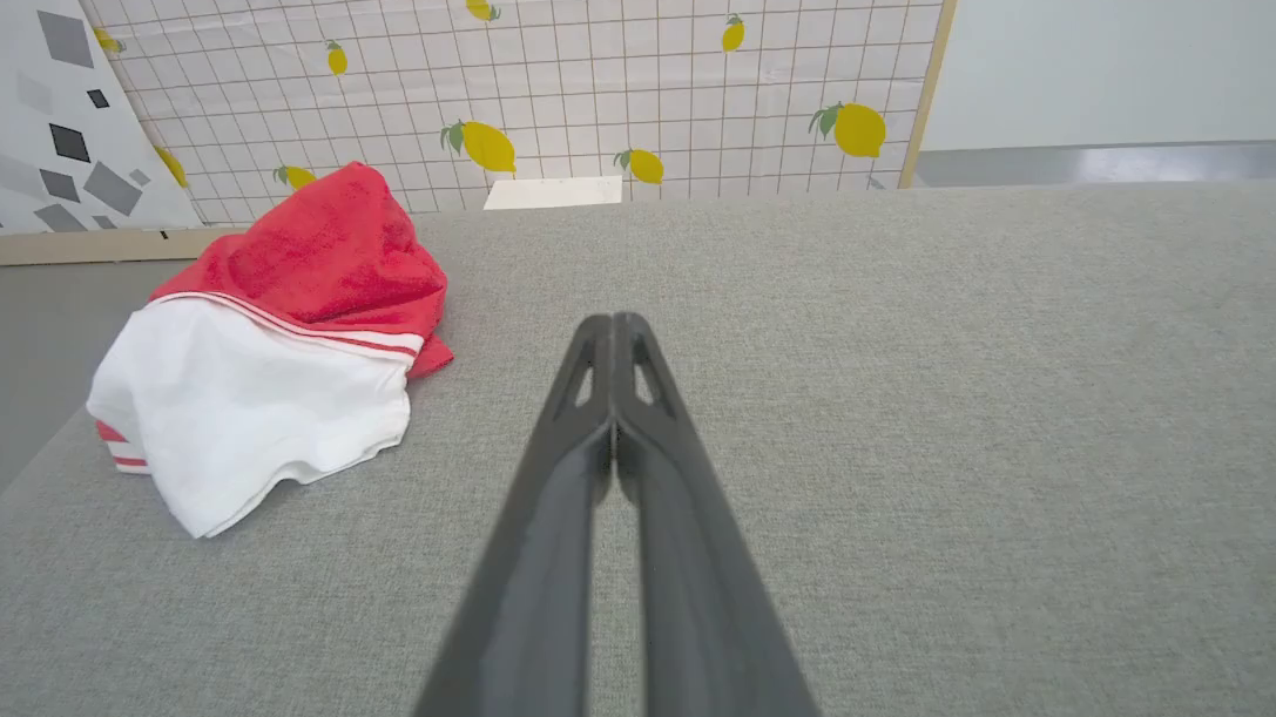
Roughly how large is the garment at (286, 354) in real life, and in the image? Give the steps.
Physical span ≈ 18.4 cm
Edge pixels: (114, 461), (434, 263)
Apparent span = √((434 - 114)² + (461 - 263)²) = 376 px
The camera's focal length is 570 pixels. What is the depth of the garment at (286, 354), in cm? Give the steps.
Depth = focal length · physical span / apparent span = 570 · 18.4 / 376 = 27.9 cm
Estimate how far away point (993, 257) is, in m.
0.34
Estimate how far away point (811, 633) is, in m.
0.19
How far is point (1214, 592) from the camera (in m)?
0.18
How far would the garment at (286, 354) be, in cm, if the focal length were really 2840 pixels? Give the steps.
Depth = focal length · physical span / apparent span = 2840 · 18.4 / 376 = 139.0 cm
